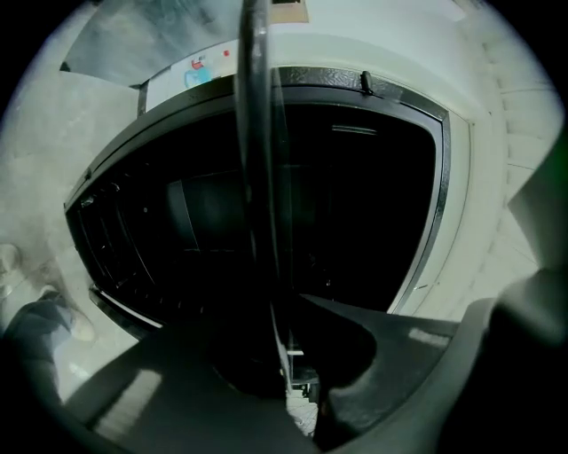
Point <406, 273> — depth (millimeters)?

122 millimeters.

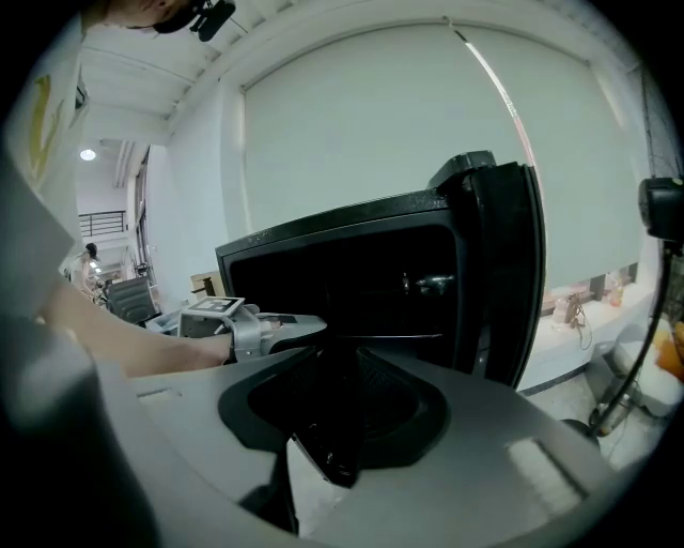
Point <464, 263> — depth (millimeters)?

125 millimeters.

